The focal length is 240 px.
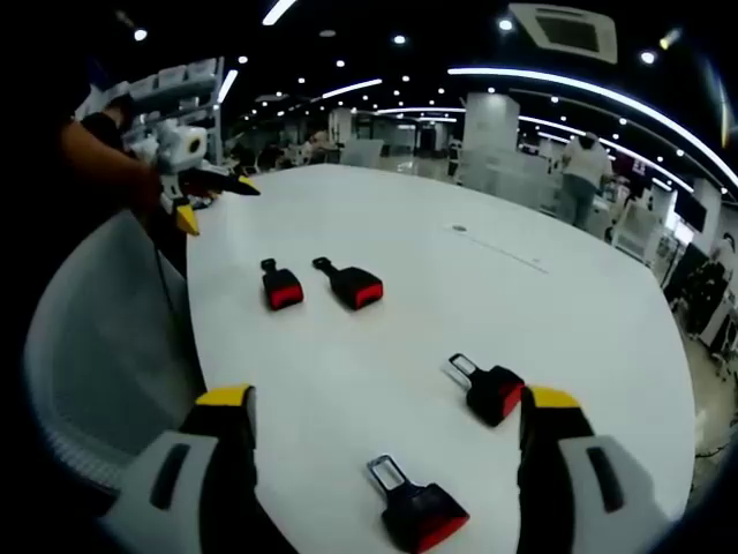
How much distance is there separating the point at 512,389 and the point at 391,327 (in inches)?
6.48

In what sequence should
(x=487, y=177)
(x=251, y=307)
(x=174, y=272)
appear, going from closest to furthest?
1. (x=251, y=307)
2. (x=174, y=272)
3. (x=487, y=177)

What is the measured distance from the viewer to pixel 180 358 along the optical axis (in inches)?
9.02

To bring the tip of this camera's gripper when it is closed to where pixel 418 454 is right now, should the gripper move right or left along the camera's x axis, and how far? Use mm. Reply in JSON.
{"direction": "right", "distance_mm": 30}

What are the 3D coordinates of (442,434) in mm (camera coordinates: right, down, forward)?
(58, 137, 182)

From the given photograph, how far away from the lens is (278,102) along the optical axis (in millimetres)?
4428

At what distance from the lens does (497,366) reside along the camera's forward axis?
211 mm

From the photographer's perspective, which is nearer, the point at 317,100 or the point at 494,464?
the point at 494,464

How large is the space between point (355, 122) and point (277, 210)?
608.3 centimetres

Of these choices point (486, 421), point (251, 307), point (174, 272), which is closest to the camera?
point (486, 421)

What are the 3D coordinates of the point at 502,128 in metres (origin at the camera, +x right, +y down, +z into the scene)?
(2.655, -3.267, 3.924)

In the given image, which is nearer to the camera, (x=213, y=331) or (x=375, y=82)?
(x=213, y=331)

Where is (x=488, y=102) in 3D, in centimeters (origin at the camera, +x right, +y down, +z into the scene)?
(239.6, -389.0, 378.3)

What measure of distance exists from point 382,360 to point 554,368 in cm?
22.2

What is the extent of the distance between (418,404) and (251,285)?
307 mm

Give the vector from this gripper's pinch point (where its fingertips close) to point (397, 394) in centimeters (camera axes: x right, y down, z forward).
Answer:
(1.5, 4.7, 9.5)

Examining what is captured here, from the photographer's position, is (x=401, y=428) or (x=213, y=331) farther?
(x=213, y=331)

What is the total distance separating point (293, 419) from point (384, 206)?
67.3cm

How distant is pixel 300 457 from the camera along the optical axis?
0.517 feet

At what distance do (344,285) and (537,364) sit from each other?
277mm

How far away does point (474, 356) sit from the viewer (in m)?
0.26

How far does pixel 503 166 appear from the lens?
43.36 inches

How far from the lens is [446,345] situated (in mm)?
275

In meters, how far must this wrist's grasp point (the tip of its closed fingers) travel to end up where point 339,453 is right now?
0.10

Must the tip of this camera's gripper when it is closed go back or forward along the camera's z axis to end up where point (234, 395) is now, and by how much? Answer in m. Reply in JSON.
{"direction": "back", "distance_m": 0.059}

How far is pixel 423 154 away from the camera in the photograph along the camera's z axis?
219.63 inches

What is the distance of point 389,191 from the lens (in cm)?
93.1
